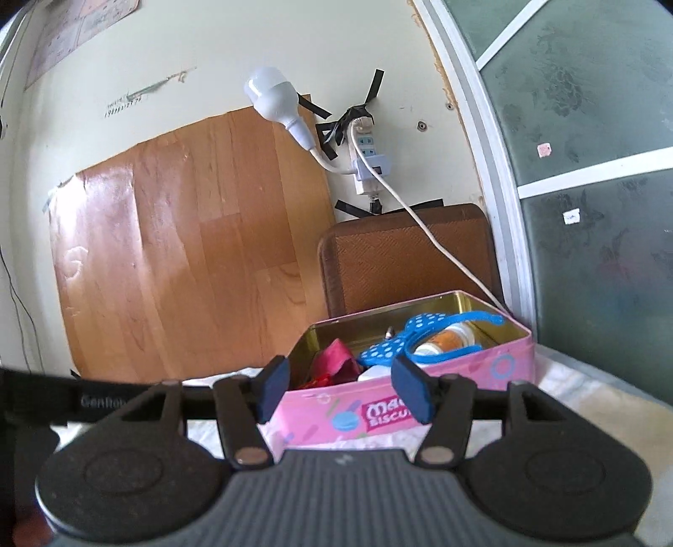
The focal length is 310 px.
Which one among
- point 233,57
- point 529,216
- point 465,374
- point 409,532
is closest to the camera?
point 409,532

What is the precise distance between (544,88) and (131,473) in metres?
0.57

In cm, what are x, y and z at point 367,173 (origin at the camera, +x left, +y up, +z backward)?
(-4.2, 20.8, -53.2)

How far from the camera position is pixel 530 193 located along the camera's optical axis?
47.6cm

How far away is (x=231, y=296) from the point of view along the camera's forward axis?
1.962 ft

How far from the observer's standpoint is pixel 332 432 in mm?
314

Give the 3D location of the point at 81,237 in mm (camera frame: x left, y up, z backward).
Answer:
(637, 126, -556)

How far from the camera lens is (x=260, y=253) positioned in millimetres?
588

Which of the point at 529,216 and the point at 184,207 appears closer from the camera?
the point at 529,216

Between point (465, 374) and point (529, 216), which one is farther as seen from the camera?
point (529, 216)

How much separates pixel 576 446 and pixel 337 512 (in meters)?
0.05

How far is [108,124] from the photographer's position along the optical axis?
540 millimetres

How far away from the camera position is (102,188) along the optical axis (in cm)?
54.6

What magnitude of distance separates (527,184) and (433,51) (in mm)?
415

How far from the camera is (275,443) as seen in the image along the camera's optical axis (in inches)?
12.76

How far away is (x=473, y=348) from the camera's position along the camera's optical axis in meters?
0.33

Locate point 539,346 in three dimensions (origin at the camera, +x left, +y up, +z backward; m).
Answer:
(-0.299, -0.087, -0.408)

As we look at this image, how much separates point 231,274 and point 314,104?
39.4cm

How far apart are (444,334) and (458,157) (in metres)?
0.41

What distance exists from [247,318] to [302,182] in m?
0.29

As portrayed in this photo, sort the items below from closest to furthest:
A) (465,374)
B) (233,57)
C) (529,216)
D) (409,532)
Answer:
(409,532) < (465,374) < (529,216) < (233,57)

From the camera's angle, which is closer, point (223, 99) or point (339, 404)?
point (339, 404)

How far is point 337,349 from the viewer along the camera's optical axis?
18.50 inches
